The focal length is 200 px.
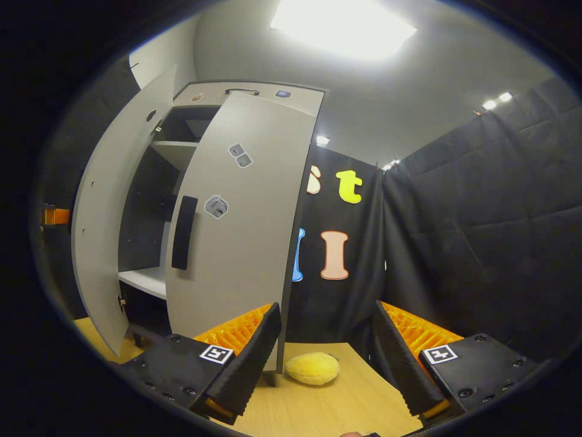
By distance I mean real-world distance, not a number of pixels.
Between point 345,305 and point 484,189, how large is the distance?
3.228 feet

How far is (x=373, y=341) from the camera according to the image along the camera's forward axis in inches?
33.63

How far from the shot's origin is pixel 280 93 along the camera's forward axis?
51.2 cm

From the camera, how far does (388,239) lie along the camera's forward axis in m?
1.070

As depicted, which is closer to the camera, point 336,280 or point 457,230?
point 457,230

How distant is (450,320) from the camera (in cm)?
49.5

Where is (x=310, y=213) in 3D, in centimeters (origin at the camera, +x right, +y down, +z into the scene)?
(10.7, -2.9, 109.4)

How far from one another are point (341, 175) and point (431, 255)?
818mm

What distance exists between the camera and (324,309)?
959 millimetres

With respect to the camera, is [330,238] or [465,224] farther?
[330,238]

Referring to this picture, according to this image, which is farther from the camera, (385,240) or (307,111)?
(385,240)

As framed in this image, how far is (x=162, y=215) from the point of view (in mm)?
688

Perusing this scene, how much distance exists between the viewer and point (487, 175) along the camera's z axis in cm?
45.1

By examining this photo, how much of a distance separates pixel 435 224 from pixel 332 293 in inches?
27.09

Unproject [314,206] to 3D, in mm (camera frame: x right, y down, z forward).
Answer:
(138, -82, 1121)

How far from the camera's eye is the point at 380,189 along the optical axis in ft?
4.206

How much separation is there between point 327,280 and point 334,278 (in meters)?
0.048
